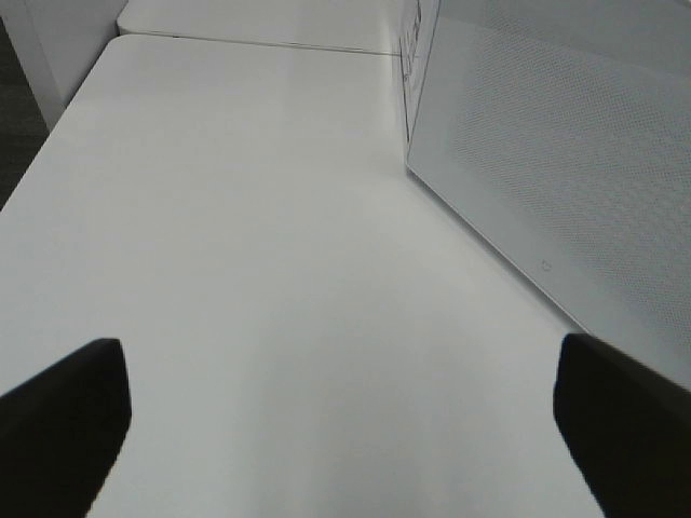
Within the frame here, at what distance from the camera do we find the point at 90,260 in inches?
17.11

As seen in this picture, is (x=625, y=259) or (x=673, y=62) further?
(x=625, y=259)

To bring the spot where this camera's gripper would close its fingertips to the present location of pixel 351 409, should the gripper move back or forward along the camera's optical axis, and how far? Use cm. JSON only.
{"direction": "forward", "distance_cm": 24.4}

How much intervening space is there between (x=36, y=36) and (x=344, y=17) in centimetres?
39.7

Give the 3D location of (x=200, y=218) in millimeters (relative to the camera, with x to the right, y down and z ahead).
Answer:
(-128, -15, 476)

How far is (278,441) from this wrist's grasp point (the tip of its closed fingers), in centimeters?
25.0

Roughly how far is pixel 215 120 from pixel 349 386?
13.25 inches

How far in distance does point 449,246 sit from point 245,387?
217mm

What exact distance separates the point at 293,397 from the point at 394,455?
77mm

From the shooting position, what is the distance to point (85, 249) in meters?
0.44

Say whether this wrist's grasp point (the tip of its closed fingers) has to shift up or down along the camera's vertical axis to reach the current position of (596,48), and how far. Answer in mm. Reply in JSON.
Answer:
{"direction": "up", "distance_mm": 143}

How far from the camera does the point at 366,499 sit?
32.6cm

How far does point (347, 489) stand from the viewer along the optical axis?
32.9 cm

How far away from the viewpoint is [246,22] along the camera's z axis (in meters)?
0.73

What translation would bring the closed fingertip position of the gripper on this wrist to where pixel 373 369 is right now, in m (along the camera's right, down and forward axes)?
(0.022, 0.066, 0.266)

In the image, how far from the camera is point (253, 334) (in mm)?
399

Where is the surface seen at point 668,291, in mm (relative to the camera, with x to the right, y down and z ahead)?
(204, 35, 338)

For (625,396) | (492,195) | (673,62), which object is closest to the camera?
(625,396)

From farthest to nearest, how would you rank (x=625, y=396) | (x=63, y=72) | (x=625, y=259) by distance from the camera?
(x=63, y=72)
(x=625, y=259)
(x=625, y=396)

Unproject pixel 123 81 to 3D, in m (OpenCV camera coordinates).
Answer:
(-0.250, -0.175, 0.611)

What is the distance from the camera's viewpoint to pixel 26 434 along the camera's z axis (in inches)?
3.32

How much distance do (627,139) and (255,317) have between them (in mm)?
281

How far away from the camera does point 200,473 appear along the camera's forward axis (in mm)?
329

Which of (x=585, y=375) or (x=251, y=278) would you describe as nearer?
(x=585, y=375)

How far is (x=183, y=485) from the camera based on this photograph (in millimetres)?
324

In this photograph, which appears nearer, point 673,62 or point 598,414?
point 598,414

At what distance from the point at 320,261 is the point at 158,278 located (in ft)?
0.43
